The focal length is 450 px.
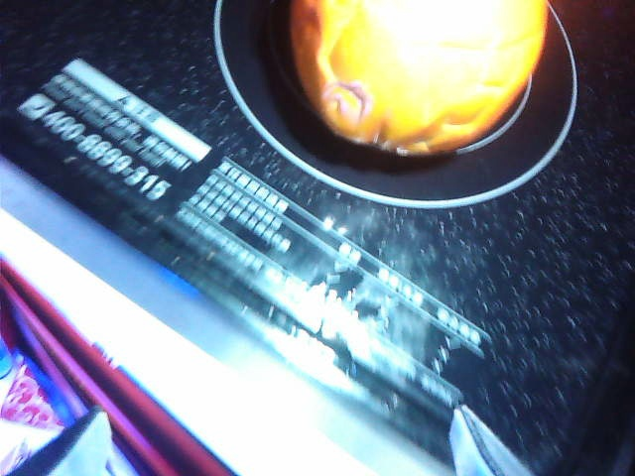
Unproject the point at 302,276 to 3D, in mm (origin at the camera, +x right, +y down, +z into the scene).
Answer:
(-7, 14, 157)

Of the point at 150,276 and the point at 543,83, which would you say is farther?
the point at 543,83

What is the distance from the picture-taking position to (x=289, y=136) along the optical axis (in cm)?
17.4

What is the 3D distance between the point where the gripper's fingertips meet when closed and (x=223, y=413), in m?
0.05

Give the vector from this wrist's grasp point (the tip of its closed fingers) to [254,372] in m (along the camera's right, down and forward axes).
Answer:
(-0.013, 0.007, 0.050)

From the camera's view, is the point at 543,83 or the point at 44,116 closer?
the point at 44,116

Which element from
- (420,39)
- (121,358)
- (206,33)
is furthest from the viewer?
(206,33)

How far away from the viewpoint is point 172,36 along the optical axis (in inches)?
7.03

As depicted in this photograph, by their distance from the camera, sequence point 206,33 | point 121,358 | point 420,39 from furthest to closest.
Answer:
point 206,33 > point 121,358 > point 420,39

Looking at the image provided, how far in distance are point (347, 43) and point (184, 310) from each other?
96 millimetres

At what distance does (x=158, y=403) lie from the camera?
0.14 meters

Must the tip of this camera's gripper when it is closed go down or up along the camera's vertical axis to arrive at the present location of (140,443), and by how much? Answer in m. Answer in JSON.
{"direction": "down", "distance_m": 0.025}

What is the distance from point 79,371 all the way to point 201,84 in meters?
0.11

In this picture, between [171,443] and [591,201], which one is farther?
[591,201]

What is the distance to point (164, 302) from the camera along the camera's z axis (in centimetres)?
14.8

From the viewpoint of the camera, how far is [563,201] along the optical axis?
183mm

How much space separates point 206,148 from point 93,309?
0.07 m

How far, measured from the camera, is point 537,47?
125 mm

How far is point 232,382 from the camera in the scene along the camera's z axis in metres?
0.14

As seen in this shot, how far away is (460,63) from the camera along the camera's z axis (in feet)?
0.38

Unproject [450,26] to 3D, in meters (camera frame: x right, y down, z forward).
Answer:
(0.031, -0.051, 0.110)

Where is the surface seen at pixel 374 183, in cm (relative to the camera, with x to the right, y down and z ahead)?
(2.0, -2.0, 17.3)

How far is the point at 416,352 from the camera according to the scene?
0.15 meters

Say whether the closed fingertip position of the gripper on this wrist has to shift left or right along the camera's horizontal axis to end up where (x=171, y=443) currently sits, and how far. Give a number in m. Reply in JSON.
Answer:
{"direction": "left", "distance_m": 0.037}

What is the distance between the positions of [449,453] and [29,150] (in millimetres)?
160

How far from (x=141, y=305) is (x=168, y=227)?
2.8cm
